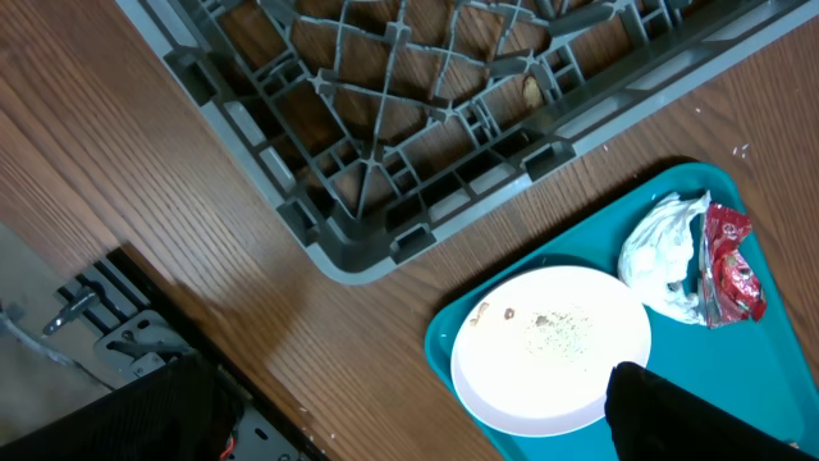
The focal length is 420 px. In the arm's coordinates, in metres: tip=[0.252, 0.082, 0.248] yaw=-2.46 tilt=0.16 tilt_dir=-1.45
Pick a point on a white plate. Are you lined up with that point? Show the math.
White plate: at (556, 327)
Spot straight below the gripper: (383, 175)
Offset right in the picture ≈ 0.159 m
Offset up in the picture ≈ -0.145 m
Picture right, in the arm's axes = (cos(yaw), sin(yaw)) = (cos(-2.46), sin(-2.46)) = (-0.777, -0.630)
Picture up, in the arm's axes = (-sin(yaw), cos(yaw)) = (0.630, -0.777)
Move = offset right * picture right + offset up * picture up = 0.159 * (-0.777, -0.630) + (-0.145) * (0.630, -0.777) = (-0.215, 0.012) m
Target = tip + move = (0.252, 0.082) + (-0.215, 0.012) = (0.037, 0.094) m
Distance to move = sqrt((-0.215)^2 + 0.012^2) = 0.215 m
Lined up (within 0.02 m)? 0.215 >= 0.02, so no
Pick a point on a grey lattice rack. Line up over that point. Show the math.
Grey lattice rack: at (360, 241)
Spot straight below the gripper: (383, 175)
Offset right in the picture ≈ -0.017 m
Offset up in the picture ≈ -0.039 m
Picture right, in the arm's axes = (cos(yaw), sin(yaw)) = (cos(-2.46), sin(-2.46)) = (-0.777, -0.630)
Picture up, in the arm's axes = (-sin(yaw), cos(yaw)) = (0.630, -0.777)
Move = offset right * picture right + offset up * picture up = -0.017 * (-0.777, -0.630) + (-0.039) * (0.630, -0.777) = (-0.011, 0.041) m
Target = tip + move = (0.252, 0.082) + (-0.011, 0.041) = (0.241, 0.123) m
Distance to move = sqrt((-0.011)^2 + 0.041^2) = 0.042 m
Lined up to begin with (within 0.02 m)? 0.042 >= 0.02, so no
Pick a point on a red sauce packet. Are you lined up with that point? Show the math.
Red sauce packet: at (732, 302)
Spot straight below the gripper: (383, 175)
Offset right in the picture ≈ 0.317 m
Offset up in the picture ≈ -0.117 m
Picture right, in the arm's axes = (cos(yaw), sin(yaw)) = (cos(-2.46), sin(-2.46)) = (-0.777, -0.630)
Picture up, in the arm's axes = (-sin(yaw), cos(yaw)) = (0.630, -0.777)
Move = offset right * picture right + offset up * picture up = 0.317 * (-0.777, -0.630) + (-0.117) * (0.630, -0.777) = (-0.320, -0.109) m
Target = tip + move = (0.252, 0.082) + (-0.320, -0.109) = (-0.068, -0.027) m
Distance to move = sqrt((-0.320)^2 + (-0.109)^2) = 0.338 m
Lined up (within 0.02 m)? 0.338 >= 0.02, so no
